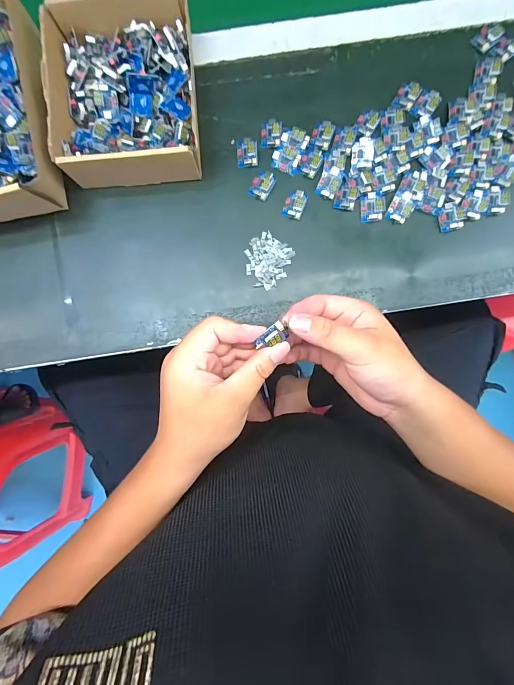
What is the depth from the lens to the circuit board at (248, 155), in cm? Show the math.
Edges: (246, 138), (246, 168)
True size parallel to the image plane ~ 3.3 cm
Size in the image = 168 - 138 = 30 px
Focal length ~ 340 px
Distance from the camera = focal length * true size / size in the image = 340 * 3.3 / 30 = 37.4 cm
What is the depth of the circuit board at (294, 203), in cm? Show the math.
Edges: (299, 190), (290, 219)
True size parallel to the image plane ~ 3.3 cm
Size in the image = sqrt((299 - 290)**2 + (219 - 190)**2) = 30 px
Distance from the camera = focal length * true size / size in the image = 340 * 3.3 / 30 = 37.4 cm
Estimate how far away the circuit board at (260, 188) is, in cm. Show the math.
Edges: (269, 172), (255, 199)
True size parallel to the image plane ~ 3.3 cm
Size in the image = sqrt((269 - 255)**2 + (199 - 172)**2) = 30 px
Distance from the camera = focal length * true size / size in the image = 340 * 3.3 / 30 = 37.4 cm
